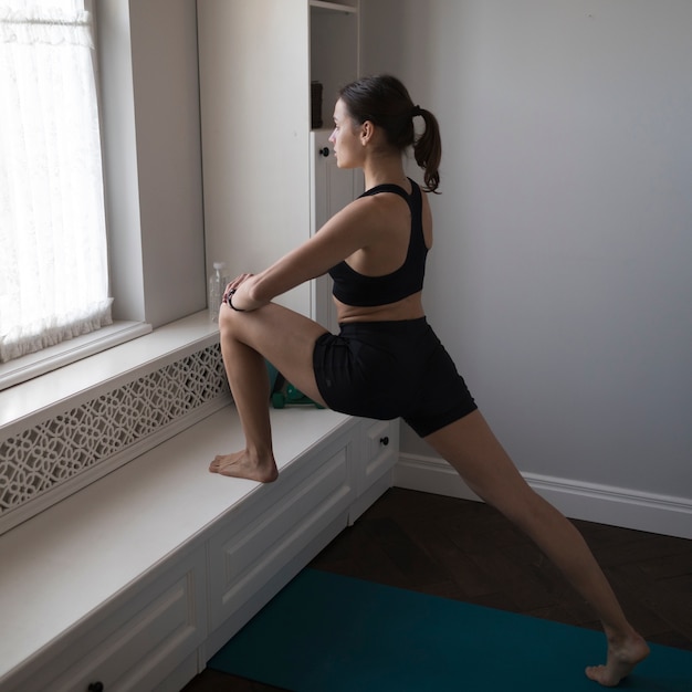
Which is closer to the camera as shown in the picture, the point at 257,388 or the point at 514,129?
the point at 257,388

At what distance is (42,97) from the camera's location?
2.76m

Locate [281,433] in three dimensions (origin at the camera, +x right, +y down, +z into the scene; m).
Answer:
(-0.21, 0.28, 3.11)

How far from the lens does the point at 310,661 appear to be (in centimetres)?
265

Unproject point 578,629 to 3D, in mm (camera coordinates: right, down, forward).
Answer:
(678, 827, 2834)

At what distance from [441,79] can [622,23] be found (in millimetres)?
639

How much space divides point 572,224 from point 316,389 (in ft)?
4.59

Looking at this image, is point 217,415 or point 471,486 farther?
point 217,415

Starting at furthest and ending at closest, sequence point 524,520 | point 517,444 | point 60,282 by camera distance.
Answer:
point 517,444
point 60,282
point 524,520

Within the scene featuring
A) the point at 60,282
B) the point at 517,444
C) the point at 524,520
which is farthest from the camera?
the point at 517,444

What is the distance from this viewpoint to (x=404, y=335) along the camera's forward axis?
239 centimetres

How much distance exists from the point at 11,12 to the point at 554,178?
181 centimetres

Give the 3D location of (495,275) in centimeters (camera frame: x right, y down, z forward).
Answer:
(54, -25, 352)

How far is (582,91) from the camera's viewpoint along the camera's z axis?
3.25 meters

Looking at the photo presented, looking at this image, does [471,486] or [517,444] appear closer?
[471,486]

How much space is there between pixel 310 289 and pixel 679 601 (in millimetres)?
1557

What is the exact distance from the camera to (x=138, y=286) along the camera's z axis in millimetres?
3160

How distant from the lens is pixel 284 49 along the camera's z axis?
10.4ft

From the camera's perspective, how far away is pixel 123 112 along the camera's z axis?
3010 millimetres

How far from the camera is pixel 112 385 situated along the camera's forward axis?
2.71m

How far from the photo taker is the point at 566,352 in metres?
3.48

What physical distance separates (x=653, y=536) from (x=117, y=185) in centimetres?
220

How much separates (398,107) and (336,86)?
1187 millimetres
